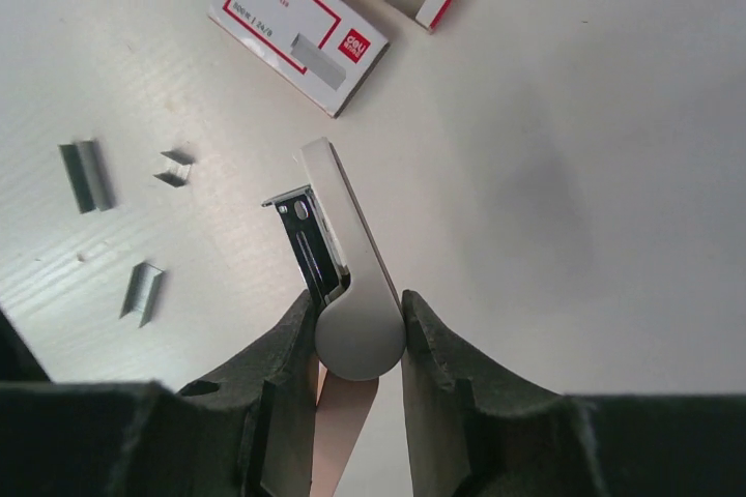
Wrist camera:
To line the gripper up with the red-and-white box seen at x=310, y=36, it needs to move 2.1 centimetres left.
Along where the gripper points, the separation between its tips and the red-and-white box seen at x=310, y=36 is 9.9 centimetres.
